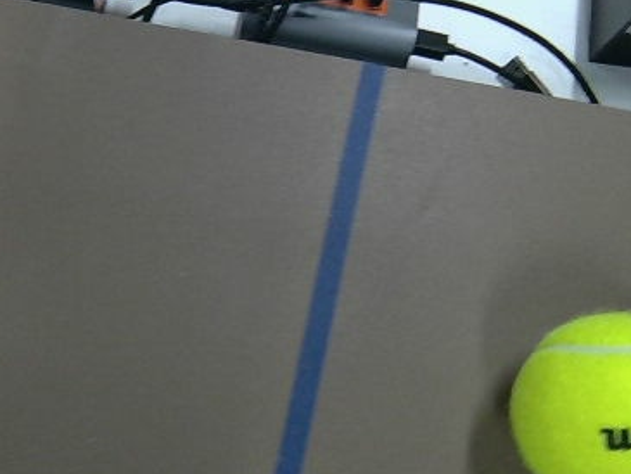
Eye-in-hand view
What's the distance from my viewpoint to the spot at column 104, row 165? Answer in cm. 32.0
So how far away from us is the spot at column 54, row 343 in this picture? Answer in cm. 30.0
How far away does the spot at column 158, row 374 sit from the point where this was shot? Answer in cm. 30.2
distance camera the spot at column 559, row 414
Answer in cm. 27.0
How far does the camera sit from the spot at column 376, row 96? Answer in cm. 34.4
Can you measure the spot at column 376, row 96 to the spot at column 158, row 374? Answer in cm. 14.7
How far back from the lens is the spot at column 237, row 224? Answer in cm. 32.1
